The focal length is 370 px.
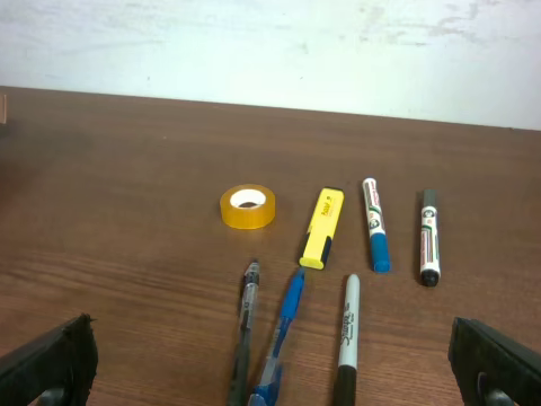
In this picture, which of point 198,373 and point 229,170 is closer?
point 198,373

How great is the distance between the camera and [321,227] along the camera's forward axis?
35.0cm

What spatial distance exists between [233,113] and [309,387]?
0.454m

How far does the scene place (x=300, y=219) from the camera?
1.248 ft

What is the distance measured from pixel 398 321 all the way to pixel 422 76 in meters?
0.409

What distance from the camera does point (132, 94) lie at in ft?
2.166

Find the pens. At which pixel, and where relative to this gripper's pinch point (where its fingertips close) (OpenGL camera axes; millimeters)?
(282, 332), offset (7, -60, -174)

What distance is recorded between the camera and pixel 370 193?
1.287 feet

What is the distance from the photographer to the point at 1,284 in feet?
1.015

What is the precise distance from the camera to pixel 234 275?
1.046 ft

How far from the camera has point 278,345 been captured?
0.858ft

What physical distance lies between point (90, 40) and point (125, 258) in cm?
46.1

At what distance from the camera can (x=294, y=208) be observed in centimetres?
39.7

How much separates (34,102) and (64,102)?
5.2 centimetres

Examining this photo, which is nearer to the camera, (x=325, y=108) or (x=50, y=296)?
(x=50, y=296)

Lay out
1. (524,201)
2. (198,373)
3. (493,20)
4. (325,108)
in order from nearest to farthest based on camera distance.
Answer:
1. (198,373)
2. (524,201)
3. (493,20)
4. (325,108)

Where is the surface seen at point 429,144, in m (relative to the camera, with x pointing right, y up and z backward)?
(0.227, 0.083, -0.515)

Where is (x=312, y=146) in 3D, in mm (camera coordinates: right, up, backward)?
(59, 79, -509)
